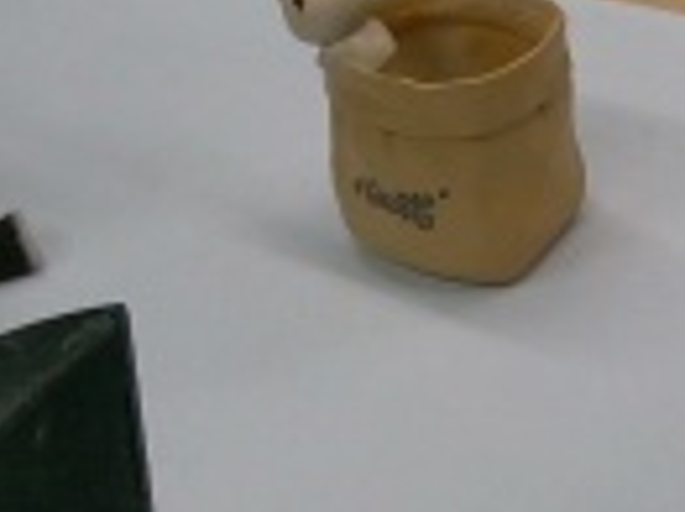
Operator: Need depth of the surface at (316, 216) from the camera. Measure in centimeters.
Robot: That's 42.6 centimeters.
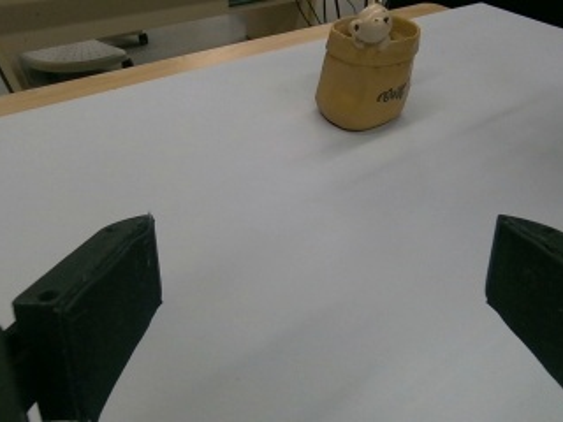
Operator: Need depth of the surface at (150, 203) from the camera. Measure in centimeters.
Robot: That's 27.4 centimeters.
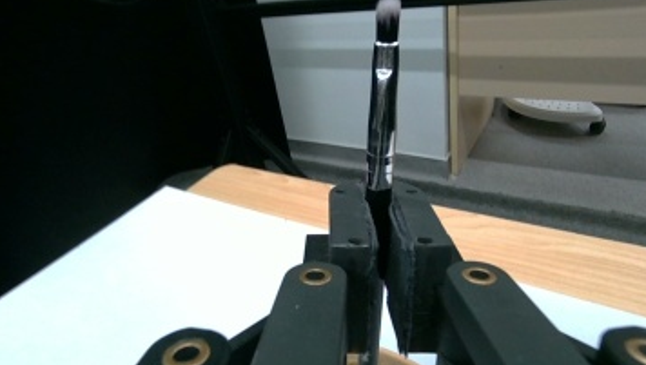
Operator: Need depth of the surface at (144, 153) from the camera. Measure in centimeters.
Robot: That's 130.4 centimeters.
